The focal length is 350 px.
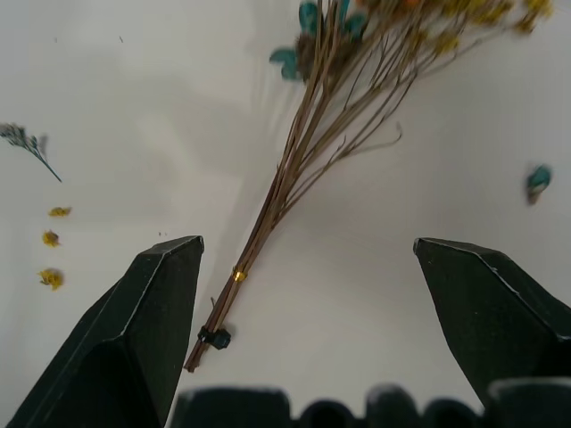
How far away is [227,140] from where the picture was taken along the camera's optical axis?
0.624 ft

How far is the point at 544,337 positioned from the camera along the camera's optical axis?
0.060 meters

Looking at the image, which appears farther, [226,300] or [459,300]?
[226,300]

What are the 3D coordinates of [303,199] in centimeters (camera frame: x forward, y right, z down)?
(19.2, 1.2, -0.8)

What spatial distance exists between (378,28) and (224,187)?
0.118 meters

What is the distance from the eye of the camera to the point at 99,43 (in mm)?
183

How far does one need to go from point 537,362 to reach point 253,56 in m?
0.184

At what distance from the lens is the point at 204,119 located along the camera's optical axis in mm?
189

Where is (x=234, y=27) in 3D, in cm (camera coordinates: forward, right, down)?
(19.4, -2.6, -10.4)

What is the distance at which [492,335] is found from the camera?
0.072 m

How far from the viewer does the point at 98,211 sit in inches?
7.07

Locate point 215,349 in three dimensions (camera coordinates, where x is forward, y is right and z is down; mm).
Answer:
(183, -34, 71)

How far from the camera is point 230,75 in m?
0.192

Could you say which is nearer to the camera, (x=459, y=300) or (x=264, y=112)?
(x=459, y=300)

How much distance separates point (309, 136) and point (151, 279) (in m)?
0.141

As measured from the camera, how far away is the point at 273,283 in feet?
0.618

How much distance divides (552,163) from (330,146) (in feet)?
0.469

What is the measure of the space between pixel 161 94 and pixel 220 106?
0.032 metres

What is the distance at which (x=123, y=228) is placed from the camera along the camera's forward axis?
0.592 feet

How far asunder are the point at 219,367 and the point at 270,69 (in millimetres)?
163
